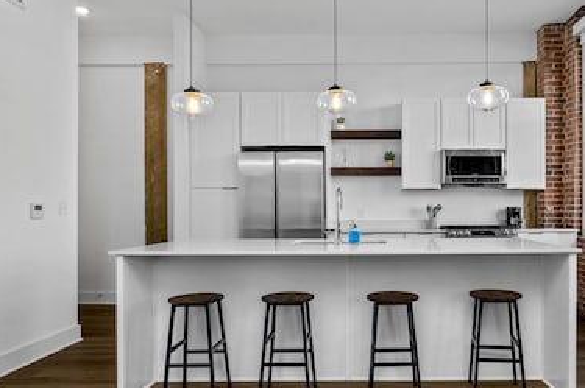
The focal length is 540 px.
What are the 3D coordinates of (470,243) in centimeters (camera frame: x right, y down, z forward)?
(112, 31, 326)

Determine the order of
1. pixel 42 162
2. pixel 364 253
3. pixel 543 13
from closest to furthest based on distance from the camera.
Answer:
pixel 364 253, pixel 42 162, pixel 543 13

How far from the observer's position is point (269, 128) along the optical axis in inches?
233

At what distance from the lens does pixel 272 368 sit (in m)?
3.51

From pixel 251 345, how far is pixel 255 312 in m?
0.21

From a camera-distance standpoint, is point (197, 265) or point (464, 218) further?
point (464, 218)

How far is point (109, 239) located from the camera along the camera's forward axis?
6.63 meters

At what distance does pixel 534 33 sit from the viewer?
5.95 meters

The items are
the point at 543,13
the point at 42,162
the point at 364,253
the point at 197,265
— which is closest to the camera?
the point at 364,253

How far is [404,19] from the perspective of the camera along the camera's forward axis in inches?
222

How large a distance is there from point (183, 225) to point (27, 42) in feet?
8.16

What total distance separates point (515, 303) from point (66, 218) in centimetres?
349

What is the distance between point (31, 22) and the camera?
13.8 ft

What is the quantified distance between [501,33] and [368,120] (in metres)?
1.88

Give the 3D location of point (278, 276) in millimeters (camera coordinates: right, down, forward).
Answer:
(-76, 530, 3530)

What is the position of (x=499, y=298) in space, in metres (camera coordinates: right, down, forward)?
(1.20, 0.60, 2.98)

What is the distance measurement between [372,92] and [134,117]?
110 inches

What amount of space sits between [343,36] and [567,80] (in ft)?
8.53

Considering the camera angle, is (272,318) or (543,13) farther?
(543,13)

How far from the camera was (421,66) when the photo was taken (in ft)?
20.3

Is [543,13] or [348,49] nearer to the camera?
[543,13]

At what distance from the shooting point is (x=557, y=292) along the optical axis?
3.04m

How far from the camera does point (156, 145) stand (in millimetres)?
6455
